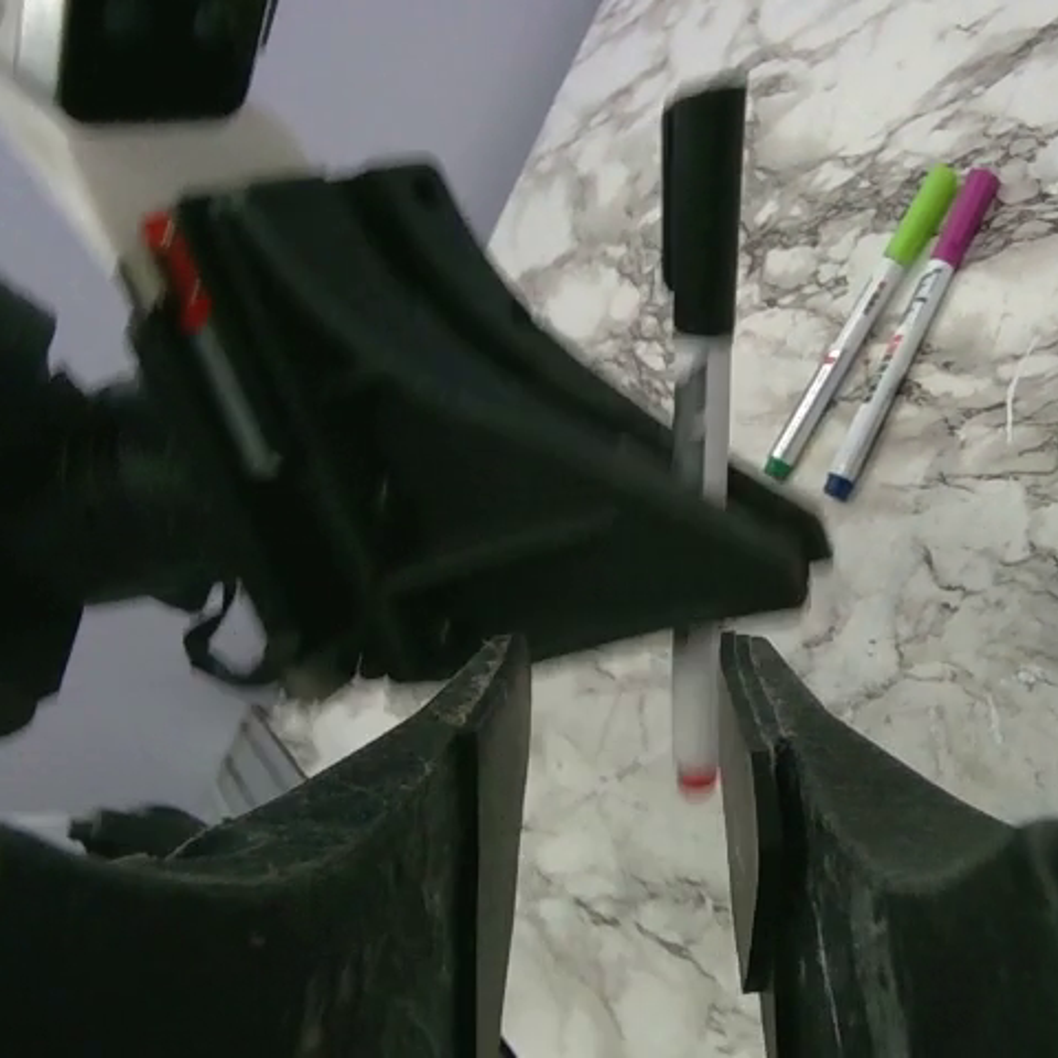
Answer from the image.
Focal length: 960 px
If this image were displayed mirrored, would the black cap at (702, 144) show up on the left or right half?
left

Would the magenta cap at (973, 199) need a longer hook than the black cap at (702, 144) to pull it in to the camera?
yes

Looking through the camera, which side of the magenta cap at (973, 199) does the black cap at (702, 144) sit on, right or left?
left

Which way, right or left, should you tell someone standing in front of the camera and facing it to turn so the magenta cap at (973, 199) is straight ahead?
left

